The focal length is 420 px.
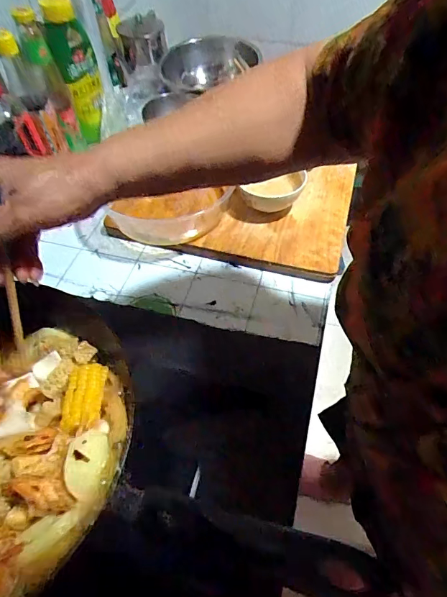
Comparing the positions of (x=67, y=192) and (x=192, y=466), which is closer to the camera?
(x=67, y=192)

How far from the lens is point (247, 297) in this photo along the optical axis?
24.83 inches

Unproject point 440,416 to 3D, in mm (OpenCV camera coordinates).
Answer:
(113, 61, 216)

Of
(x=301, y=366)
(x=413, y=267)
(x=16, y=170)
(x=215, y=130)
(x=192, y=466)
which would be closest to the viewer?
(x=413, y=267)

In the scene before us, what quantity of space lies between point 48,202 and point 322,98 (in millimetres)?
231

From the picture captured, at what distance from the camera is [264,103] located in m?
0.359

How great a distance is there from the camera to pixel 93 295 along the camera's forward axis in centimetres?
64.4

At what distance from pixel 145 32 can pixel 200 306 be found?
1.969 feet

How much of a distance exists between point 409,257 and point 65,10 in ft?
2.434

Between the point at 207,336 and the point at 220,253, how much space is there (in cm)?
14.7

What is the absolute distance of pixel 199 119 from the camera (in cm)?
35.8

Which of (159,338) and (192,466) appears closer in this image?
(192,466)

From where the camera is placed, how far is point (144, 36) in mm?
848

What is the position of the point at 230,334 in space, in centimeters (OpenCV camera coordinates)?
(1.0, 5.1, 59.0)

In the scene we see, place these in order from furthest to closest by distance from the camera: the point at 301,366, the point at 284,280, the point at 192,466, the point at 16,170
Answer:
1. the point at 284,280
2. the point at 301,366
3. the point at 192,466
4. the point at 16,170

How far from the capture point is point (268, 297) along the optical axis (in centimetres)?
63.0

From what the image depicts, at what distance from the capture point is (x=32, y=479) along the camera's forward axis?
33.4 centimetres

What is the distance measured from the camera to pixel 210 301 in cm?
62.9

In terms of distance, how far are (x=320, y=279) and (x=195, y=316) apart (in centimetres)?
20.0

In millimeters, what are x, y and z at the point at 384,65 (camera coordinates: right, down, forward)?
(102, -148, 263)

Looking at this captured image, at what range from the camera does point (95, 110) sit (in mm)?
832

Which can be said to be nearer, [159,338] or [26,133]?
[159,338]

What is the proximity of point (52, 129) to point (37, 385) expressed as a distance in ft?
1.584
